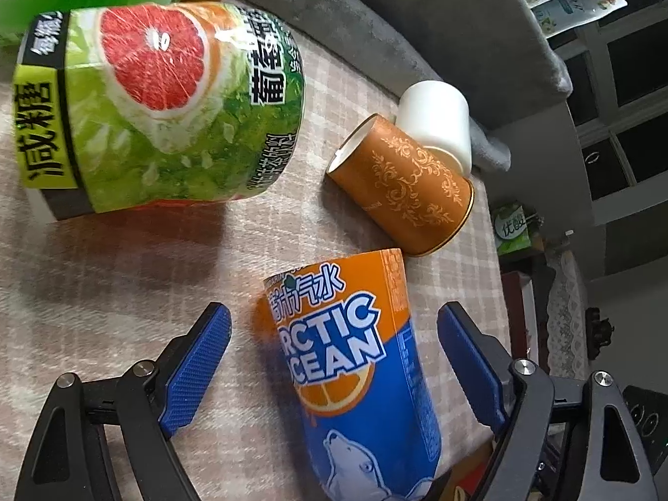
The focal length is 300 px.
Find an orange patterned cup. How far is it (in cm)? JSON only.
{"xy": [408, 192], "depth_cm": 17.9}
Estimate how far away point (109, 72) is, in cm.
5.4
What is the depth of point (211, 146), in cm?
8.2
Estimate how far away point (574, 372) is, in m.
0.700
